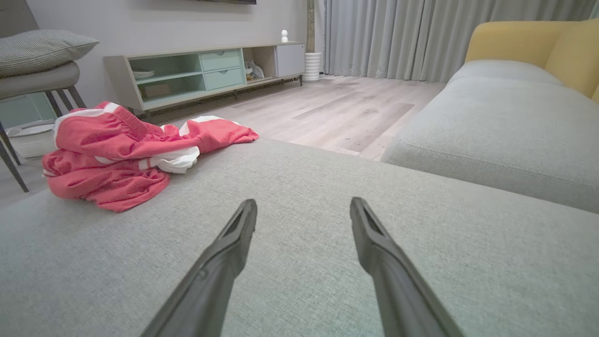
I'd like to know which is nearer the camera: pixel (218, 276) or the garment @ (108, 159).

pixel (218, 276)

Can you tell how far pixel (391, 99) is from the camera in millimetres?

2221 mm

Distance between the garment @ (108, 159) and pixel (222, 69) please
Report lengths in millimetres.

2069 mm

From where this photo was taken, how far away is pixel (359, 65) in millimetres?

3434 mm

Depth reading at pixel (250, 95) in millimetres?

2593 mm

